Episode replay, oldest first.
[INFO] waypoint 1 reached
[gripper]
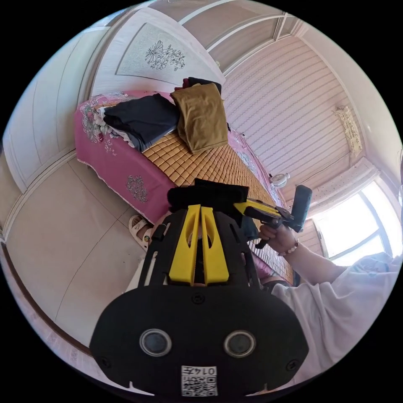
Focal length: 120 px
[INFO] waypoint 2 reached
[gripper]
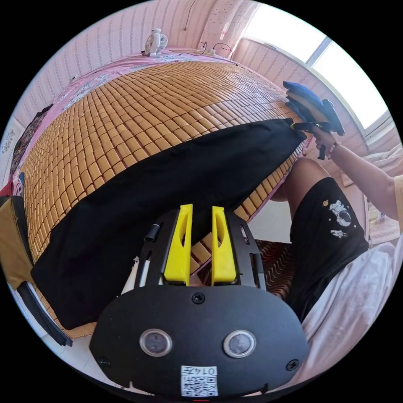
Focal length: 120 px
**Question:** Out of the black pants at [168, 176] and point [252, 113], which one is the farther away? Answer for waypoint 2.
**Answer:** Point [252, 113].

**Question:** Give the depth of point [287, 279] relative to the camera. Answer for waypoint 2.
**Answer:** 23 centimetres.

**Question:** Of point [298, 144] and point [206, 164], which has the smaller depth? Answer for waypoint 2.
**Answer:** Point [206, 164].

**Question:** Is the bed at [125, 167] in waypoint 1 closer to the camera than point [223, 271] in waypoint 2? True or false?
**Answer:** False.

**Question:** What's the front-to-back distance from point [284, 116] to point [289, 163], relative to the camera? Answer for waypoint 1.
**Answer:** 50 centimetres.

